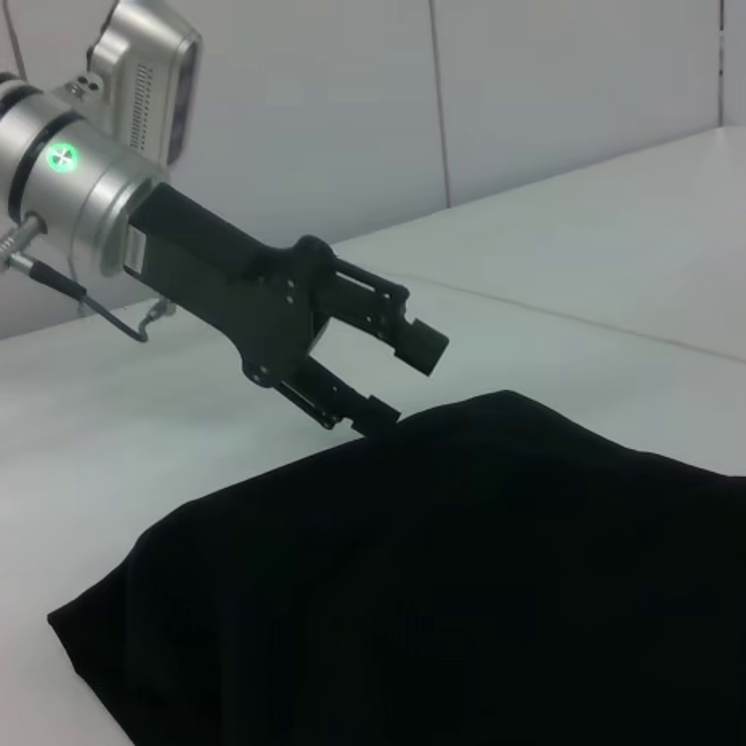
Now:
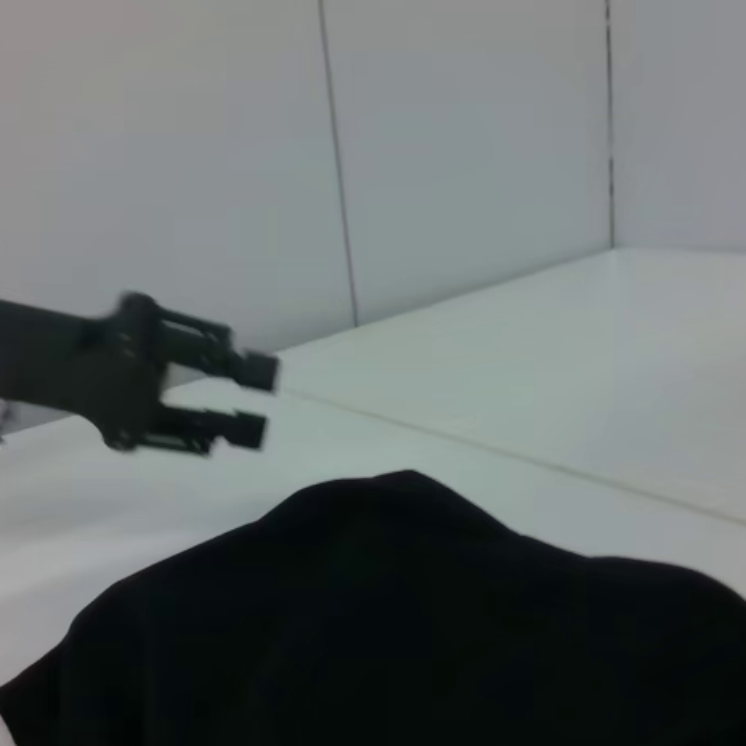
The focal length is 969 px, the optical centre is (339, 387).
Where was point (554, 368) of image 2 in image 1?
[658, 245]
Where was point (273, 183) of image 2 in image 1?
[369, 57]
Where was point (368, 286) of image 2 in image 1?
[463, 166]
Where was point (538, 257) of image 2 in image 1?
[641, 136]
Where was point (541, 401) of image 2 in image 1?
[644, 278]
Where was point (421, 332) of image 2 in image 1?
[517, 213]
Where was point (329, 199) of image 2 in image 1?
[426, 74]
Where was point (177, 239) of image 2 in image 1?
[272, 116]
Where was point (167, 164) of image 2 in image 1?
[263, 37]
